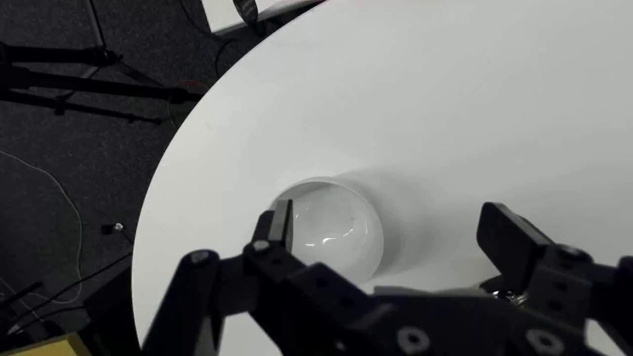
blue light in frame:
no
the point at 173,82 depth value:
135.8 cm
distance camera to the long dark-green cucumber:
not in the image
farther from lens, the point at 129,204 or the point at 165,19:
the point at 129,204
